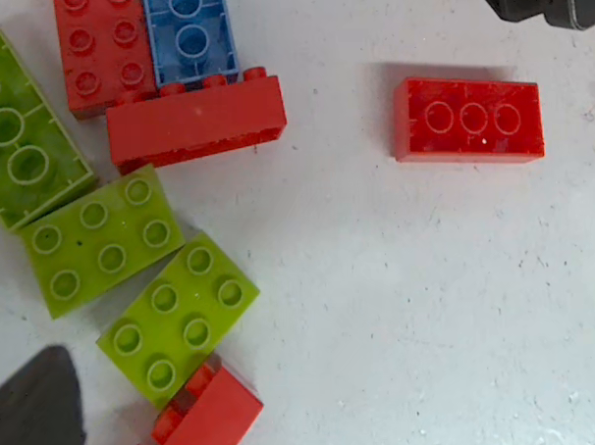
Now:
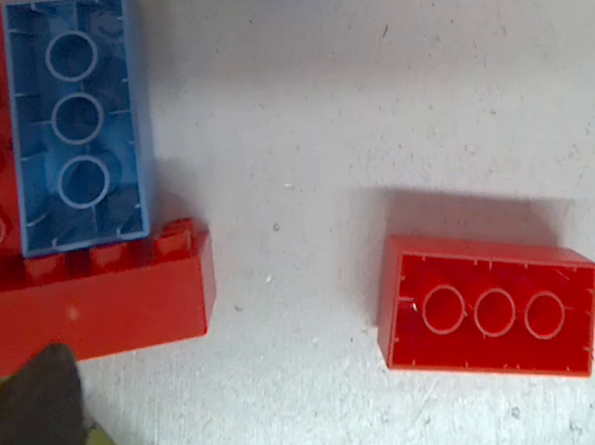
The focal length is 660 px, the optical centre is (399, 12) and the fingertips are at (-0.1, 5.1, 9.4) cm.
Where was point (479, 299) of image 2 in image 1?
[462, 110]
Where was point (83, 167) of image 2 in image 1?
[192, 31]
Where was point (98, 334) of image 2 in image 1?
[214, 127]
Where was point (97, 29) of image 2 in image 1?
out of view
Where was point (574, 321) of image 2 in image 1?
[528, 122]
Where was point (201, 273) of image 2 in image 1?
[278, 95]
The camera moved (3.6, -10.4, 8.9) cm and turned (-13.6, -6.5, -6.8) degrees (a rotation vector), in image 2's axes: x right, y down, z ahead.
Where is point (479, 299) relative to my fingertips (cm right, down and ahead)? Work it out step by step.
Same point in image 1: (462, 110)
Lens distortion: small
Corrected for the turn = (462, 110) rotated by (13.6, 6.5, 6.8) degrees = (535, -36)
Parallax in y = -36 - 299 = -335 px
Pixels from centre = -36 - 12 = -48 px
Depth = (focal length * move down - pixels from centre * move ahead) / parallax = (660 * (-10.4) - (-48) * 8.9) / (-335) = (-6864 - (-427.2)) / (-335) = -6436.8 / (-335) = 19.2 cm
Right of the camera ≈ 2.3 cm
Down from the camera ≈ 7.8 cm
From the fingertips = (right, down, depth) - fingertips = (2.3, 7.8, 19.2) - (-0.1, 5.1, 9.4) = (2.4, 2.7, 9.8) cm
If I closed now, would that point be between the fingertips? no
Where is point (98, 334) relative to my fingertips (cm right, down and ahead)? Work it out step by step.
Same point in image 1: (214, 127)
Lens distortion: small
Corrected for the turn = (214, 127) rotated by (13.6, 6.5, 6.8) degrees = (291, -49)
Parallax in y = -49 - 334 = -383 px
Pixels from centre = -49 - 12 = -61 px
Depth = (focal length * move down - pixels from centre * move ahead) / parallax = (660 * (-10.4) - (-61) * 8.9) / (-383) = (-6864 - (-542.9)) / (-383) = -6321.1 / (-383) = 16.5 cm
Right of the camera ≈ -7.5 cm
Down from the camera ≈ 7.5 cm
From the fingertips = (right, down, depth) - fingertips = (-7.5, 7.5, 16.5) - (-0.1, 5.1, 9.4) = (-7.4, 2.4, 7.1) cm
If I closed now, would that point be between the fingertips? no
